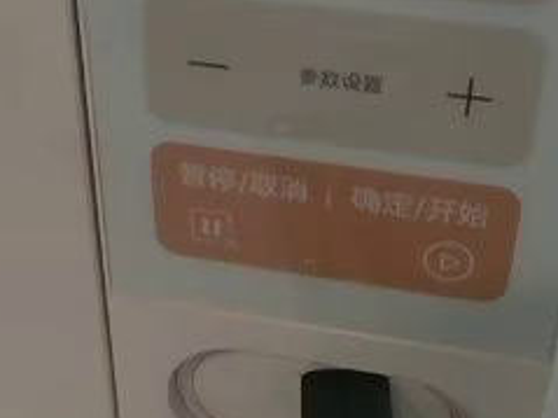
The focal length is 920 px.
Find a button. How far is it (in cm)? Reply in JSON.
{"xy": [370, 82], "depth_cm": 13.5}
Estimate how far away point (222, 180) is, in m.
0.15
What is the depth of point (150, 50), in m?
0.14
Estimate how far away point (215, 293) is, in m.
0.16
